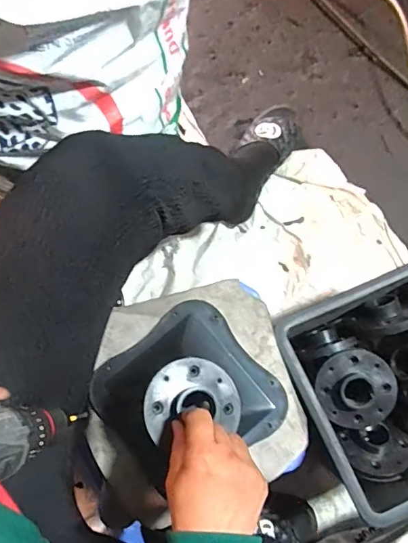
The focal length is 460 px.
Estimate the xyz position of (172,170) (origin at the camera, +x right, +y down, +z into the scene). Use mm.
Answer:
(-36, -114, 530)

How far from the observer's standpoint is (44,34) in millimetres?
454

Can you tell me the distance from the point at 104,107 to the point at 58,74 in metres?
0.09

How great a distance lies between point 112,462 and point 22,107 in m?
0.42

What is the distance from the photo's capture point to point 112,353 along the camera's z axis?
0.54 meters

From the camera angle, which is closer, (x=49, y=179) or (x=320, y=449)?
(x=49, y=179)

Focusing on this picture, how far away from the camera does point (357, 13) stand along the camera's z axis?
1.00 m

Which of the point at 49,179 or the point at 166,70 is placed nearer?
the point at 49,179

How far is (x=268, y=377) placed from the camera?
0.54 m

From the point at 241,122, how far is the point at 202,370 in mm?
620

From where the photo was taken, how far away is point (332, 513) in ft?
2.37

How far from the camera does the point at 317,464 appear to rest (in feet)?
2.35

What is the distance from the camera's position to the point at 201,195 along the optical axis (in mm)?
584

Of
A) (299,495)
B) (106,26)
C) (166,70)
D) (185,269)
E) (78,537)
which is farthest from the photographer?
(185,269)

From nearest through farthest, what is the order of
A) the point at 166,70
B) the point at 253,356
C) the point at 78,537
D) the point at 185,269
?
the point at 78,537 < the point at 253,356 < the point at 166,70 < the point at 185,269

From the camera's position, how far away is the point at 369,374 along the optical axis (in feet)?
1.85

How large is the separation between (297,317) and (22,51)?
1.386 feet

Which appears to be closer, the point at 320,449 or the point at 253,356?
the point at 253,356

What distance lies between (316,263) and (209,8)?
0.59m

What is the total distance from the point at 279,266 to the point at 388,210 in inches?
10.12

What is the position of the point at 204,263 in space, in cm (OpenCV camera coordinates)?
(0.0, -1.2, 82.9)

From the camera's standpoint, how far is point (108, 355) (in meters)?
0.55

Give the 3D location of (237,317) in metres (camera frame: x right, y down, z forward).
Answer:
(0.040, 0.057, 0.558)
